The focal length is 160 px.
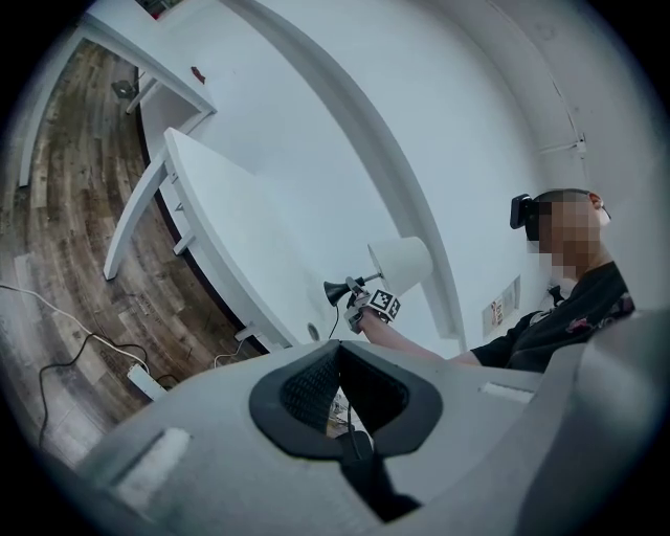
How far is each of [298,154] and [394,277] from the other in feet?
2.63

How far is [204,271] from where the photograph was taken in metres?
0.87

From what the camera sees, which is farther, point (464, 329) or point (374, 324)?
point (464, 329)

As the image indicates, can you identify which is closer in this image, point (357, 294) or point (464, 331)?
point (357, 294)

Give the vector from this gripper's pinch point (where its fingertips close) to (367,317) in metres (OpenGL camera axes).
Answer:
(0.084, -0.110, -0.345)

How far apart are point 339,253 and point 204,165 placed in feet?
2.39

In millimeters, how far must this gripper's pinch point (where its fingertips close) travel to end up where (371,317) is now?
371

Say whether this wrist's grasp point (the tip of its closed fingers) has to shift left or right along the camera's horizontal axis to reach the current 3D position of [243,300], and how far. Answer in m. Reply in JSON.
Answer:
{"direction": "left", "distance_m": 0.234}

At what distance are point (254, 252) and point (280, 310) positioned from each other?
17.1 centimetres

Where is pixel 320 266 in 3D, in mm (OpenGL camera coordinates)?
(-95, -18, -912)

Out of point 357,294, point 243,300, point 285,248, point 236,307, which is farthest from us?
point 236,307

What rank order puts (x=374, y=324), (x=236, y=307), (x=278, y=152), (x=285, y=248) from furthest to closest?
(x=236, y=307), (x=278, y=152), (x=285, y=248), (x=374, y=324)

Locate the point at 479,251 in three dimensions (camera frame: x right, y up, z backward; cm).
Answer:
(92.2, 7.4, -82.1)

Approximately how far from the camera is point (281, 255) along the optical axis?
569 mm

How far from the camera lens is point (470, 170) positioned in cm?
69.6

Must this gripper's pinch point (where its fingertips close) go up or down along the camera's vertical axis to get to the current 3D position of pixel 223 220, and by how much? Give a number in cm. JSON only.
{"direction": "up", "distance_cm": 15.8}

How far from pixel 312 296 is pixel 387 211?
0.62 m

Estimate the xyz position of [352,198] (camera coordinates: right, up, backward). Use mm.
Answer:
(82, 358, -835)

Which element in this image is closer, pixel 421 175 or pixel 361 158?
pixel 421 175

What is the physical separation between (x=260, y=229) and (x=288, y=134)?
2.099ft

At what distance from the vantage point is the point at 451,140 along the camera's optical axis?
650 millimetres

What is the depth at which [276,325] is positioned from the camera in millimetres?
351

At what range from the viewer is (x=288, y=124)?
2.310 ft

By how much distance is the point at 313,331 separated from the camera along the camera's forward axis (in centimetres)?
46.9

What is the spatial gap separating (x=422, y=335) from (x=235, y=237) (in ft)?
4.47

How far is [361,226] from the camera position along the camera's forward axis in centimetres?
87.4

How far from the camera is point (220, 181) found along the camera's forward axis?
15.12 inches
